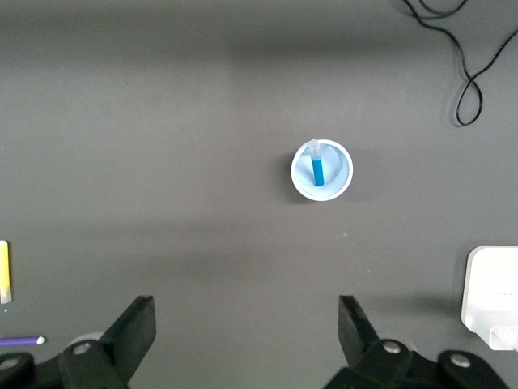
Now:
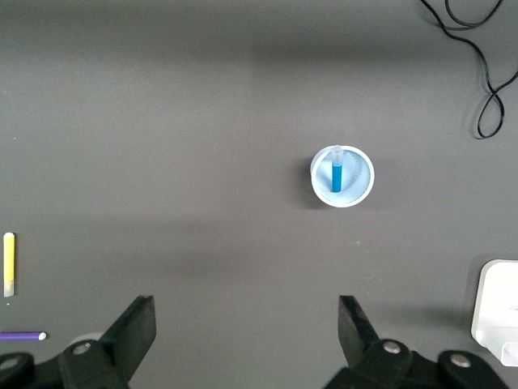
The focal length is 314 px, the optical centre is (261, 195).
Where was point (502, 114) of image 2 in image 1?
[480, 101]
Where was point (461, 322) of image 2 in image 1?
[451, 308]
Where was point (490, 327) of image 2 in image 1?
[479, 312]
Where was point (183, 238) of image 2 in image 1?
[172, 238]
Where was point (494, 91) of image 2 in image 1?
[472, 78]
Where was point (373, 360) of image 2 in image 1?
on the gripper
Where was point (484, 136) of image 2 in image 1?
[464, 124]
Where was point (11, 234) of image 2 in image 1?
[4, 242]
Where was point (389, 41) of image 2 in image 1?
[365, 34]
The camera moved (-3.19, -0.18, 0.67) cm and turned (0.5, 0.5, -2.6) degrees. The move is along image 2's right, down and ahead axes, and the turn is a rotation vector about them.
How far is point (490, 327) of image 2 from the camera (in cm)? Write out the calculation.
In image 1: (479, 312)
Lens distortion: small
Corrected for the turn = (479, 312) rotated by (-0.5, -0.5, 2.6) degrees = (470, 324)
Shift in x = 470 - 490 = -20 px
Pixels from centre = 470 - 261 = 209 px
Depth = (focal length * move right - pixels from centre * move ahead) / shift = (314 * (-3.19) - 209 * 0.67) / (-20) = (-1001.66 - 140.03) / (-20) = -1141.69 / (-20) = 57.1 cm
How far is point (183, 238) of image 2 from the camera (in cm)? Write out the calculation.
In image 1: (172, 238)
Lens distortion: small
Corrected for the turn = (172, 238) rotated by (-0.5, -0.5, 2.6) degrees = (167, 237)
Shift in x = 167 - 183 = -16 px
Pixels from centre = 167 - 261 = -94 px
Depth = (focal length * move right - pixels from centre * move ahead) / shift = (314 * (-3.19) - (-94) * 0.67) / (-16) = (-1001.66 - (-62.98)) / (-16) = -938.68 / (-16) = 58.7 cm
